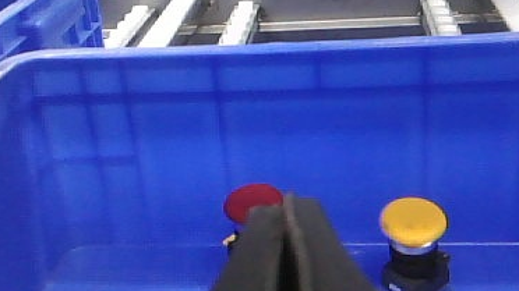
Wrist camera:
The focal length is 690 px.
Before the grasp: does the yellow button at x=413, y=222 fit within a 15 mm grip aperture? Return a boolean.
false
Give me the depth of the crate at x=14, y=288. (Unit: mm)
448 mm.
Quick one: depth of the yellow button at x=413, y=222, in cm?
About 40.4 cm from the camera.
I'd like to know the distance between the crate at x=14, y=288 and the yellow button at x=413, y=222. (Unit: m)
Best guess: 0.259 m.
